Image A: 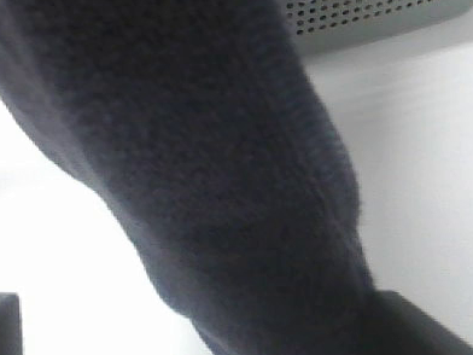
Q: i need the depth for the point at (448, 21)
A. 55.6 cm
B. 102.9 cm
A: A. 55.6 cm
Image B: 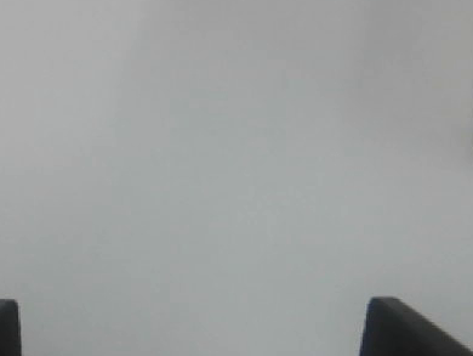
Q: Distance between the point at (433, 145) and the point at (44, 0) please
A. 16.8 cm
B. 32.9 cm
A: B. 32.9 cm
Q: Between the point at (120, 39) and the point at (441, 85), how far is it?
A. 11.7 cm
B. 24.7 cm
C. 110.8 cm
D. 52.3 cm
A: B. 24.7 cm
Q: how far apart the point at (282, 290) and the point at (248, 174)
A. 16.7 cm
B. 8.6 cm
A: B. 8.6 cm
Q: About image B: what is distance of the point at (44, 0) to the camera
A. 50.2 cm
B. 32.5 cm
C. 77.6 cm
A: A. 50.2 cm
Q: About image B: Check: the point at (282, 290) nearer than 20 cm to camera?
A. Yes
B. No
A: B. No
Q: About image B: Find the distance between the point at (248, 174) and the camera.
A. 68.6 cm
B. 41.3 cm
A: B. 41.3 cm
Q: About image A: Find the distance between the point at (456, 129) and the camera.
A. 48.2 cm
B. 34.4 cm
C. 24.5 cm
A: A. 48.2 cm
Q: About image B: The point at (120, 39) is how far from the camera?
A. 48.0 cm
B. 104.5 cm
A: A. 48.0 cm
